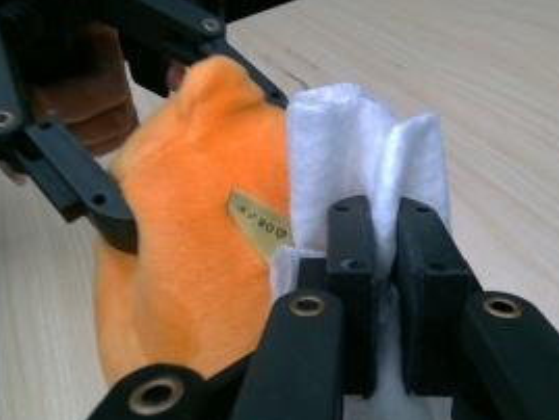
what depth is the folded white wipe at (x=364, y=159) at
97 millimeters
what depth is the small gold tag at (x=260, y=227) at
118 millimeters
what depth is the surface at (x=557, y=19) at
401 millimeters
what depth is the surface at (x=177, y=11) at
154 millimeters
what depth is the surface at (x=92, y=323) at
258 millimeters
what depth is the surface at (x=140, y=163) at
130 millimeters
